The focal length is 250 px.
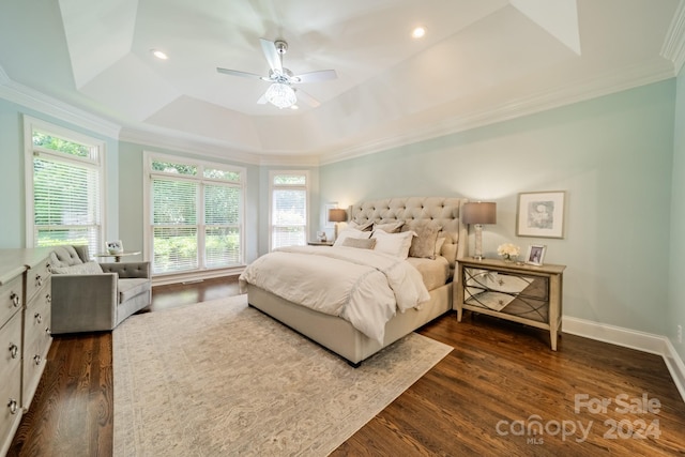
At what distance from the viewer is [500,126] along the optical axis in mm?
3369

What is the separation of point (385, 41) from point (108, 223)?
4.96 m

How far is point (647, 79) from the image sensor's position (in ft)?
7.98

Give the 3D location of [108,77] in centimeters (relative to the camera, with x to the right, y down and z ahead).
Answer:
(-300, -194, 325)

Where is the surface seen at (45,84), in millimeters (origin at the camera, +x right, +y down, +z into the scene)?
(-3467, -1687, 2957)

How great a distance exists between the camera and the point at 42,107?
324cm

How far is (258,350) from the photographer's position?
7.95ft

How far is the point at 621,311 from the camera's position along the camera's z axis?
8.43 ft

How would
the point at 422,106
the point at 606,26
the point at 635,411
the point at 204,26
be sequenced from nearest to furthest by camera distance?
the point at 635,411 < the point at 606,26 < the point at 204,26 < the point at 422,106

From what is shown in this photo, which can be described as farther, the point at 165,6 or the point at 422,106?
the point at 422,106

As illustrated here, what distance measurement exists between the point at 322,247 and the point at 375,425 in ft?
6.93

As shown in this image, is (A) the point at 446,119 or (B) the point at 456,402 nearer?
(B) the point at 456,402

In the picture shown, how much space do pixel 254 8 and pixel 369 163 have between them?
314cm

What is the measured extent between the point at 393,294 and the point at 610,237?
7.82ft

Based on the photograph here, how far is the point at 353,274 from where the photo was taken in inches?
90.3

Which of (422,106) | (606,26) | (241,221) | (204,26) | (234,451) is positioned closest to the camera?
(234,451)

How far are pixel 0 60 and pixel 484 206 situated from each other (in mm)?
5338

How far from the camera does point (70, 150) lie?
12.0 ft

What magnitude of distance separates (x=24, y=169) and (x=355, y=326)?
436cm

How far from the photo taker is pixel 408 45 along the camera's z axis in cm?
278

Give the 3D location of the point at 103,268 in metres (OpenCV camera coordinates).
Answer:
(-3.35, 0.56, 3.55)

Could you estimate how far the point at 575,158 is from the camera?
9.22 feet

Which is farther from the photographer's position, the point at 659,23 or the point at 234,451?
the point at 659,23
